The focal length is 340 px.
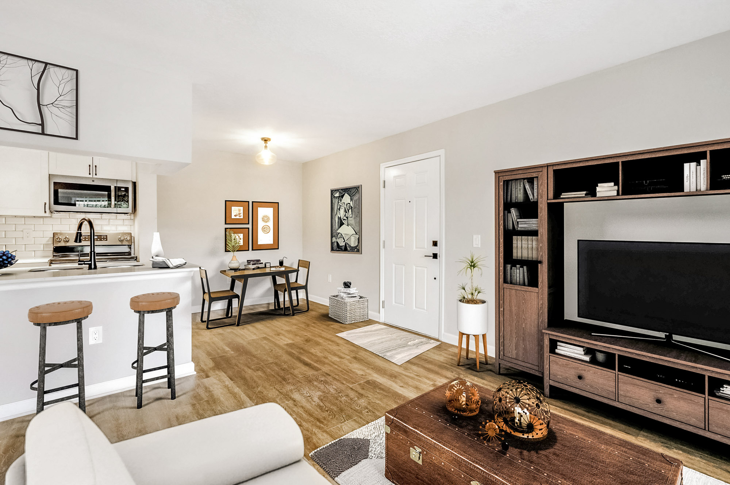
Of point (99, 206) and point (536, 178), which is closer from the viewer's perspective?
point (536, 178)

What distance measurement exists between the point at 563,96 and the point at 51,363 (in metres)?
4.57

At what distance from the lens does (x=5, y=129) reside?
2.42 metres

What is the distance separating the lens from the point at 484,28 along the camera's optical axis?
229cm

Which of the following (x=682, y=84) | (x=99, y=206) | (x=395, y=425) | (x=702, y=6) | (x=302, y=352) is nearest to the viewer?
(x=395, y=425)

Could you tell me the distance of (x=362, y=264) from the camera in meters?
5.31

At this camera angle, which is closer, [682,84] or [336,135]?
[682,84]

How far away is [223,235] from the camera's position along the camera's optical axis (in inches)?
226

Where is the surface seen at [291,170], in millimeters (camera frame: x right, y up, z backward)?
(-1394, 1366, -6551)

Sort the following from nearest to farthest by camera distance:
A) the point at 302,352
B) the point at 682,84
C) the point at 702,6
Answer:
1. the point at 702,6
2. the point at 682,84
3. the point at 302,352

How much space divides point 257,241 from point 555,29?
517cm

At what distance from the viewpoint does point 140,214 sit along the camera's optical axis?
179 inches

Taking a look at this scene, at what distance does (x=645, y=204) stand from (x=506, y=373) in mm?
1802

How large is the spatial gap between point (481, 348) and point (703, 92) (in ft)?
9.11

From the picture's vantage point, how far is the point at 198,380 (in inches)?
119

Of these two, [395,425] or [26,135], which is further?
[26,135]

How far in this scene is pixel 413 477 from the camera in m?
1.65

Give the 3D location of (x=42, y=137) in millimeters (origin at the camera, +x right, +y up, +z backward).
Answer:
(-2379, 777, -2537)

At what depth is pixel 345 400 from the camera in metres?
2.67

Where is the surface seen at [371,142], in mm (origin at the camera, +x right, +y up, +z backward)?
(94, 1476, -5086)

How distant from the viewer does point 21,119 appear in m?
2.47

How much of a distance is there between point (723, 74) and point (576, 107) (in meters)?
0.88

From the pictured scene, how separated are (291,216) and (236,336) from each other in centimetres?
283
